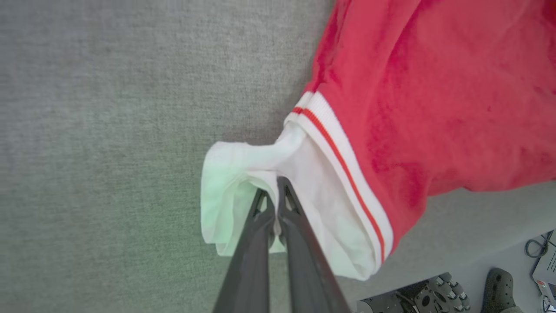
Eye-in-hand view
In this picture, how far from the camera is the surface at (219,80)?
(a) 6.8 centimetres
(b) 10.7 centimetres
(b) 10.7 centimetres
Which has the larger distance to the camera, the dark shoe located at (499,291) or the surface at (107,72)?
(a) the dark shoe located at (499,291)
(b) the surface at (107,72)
(a) the dark shoe located at (499,291)
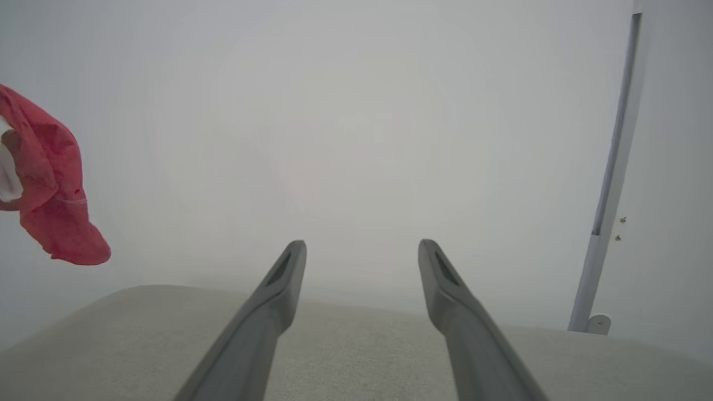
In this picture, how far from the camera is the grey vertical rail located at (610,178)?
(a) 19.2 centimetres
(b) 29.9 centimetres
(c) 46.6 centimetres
(c) 46.6 centimetres
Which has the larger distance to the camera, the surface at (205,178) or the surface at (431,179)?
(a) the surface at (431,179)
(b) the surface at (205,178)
(b) the surface at (205,178)
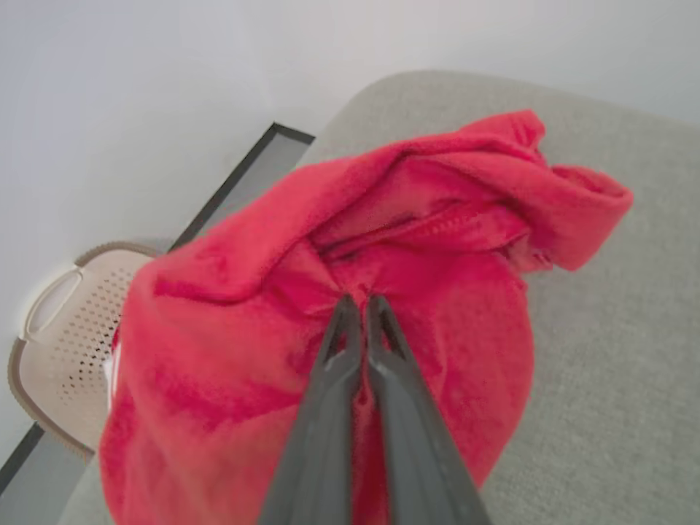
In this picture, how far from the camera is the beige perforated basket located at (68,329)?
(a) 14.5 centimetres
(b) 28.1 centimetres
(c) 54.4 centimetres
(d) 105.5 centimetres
(c) 54.4 centimetres
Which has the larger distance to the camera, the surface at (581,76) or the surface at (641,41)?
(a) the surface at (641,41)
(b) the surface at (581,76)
(b) the surface at (581,76)
